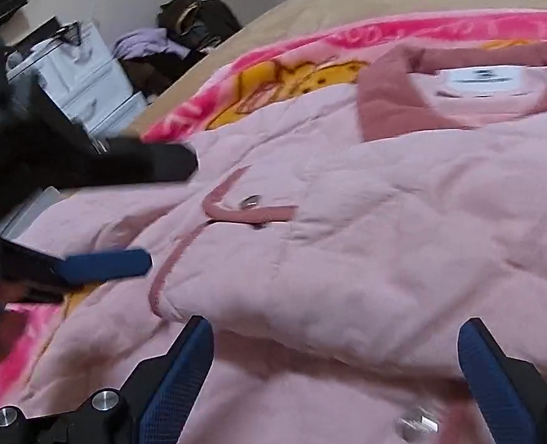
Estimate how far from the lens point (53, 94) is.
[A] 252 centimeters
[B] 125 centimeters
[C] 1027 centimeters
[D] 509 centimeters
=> B
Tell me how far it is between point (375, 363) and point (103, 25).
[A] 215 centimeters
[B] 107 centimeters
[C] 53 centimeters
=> A
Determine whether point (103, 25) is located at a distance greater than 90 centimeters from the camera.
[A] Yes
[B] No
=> A
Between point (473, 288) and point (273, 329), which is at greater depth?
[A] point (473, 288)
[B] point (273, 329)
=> B
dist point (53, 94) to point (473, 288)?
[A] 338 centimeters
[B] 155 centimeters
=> B
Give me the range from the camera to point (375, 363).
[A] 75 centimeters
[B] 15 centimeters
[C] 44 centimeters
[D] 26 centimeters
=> B
